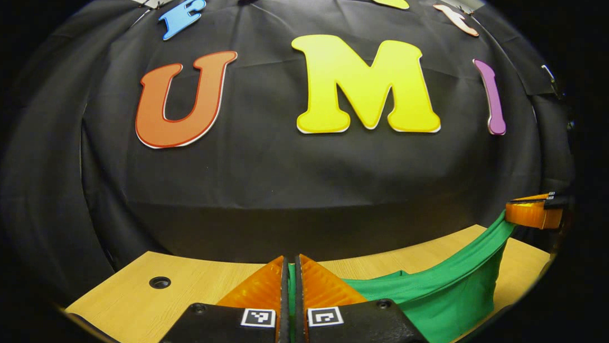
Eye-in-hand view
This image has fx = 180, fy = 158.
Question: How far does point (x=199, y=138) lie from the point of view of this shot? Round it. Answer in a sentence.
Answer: Along the camera's viewing axis, point (x=199, y=138) is 33 centimeters out.

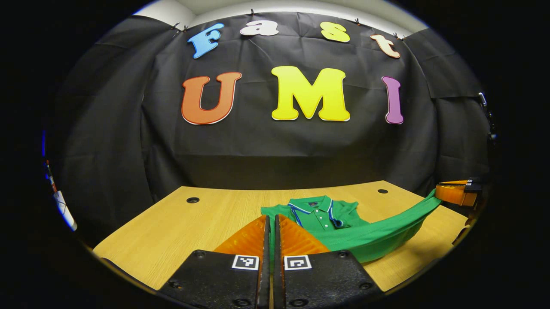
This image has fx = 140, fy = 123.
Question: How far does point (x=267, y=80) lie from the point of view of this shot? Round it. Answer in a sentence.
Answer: Along the camera's viewing axis, point (x=267, y=80) is 52 centimeters out.

